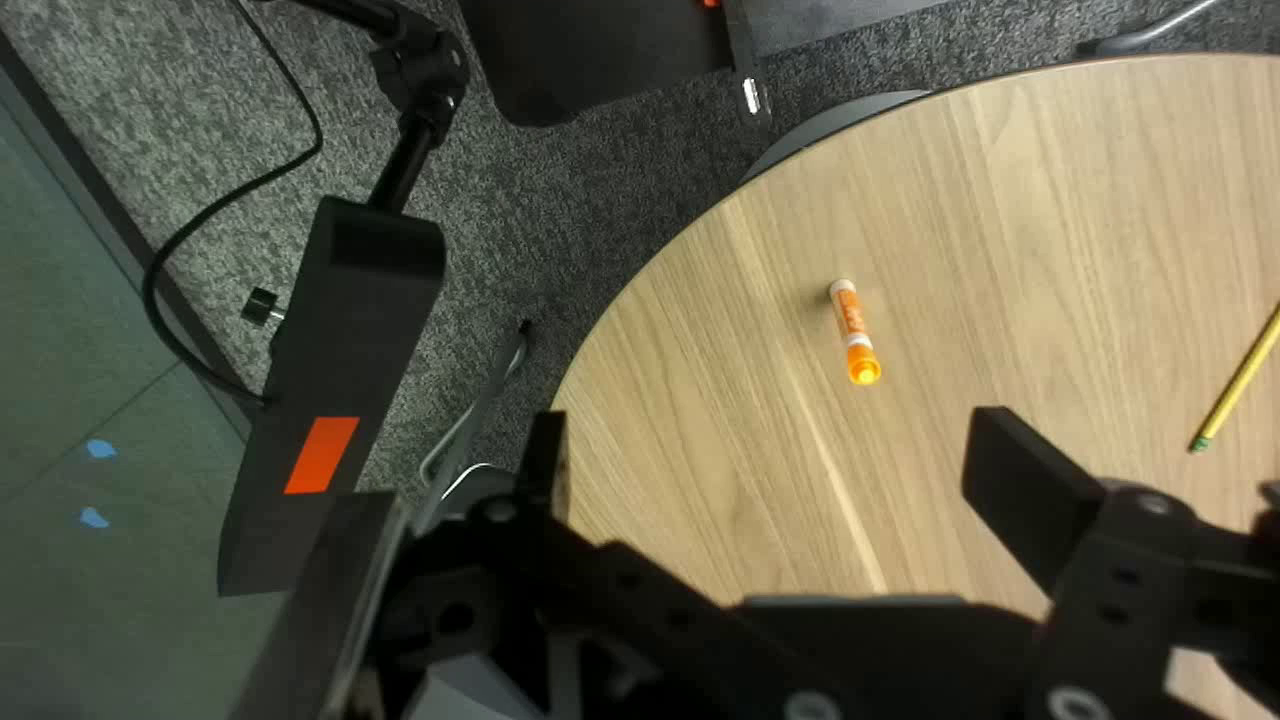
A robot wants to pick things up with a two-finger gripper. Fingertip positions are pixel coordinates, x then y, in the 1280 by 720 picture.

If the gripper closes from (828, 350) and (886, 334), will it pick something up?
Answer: Yes

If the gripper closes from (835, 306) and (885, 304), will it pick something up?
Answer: No

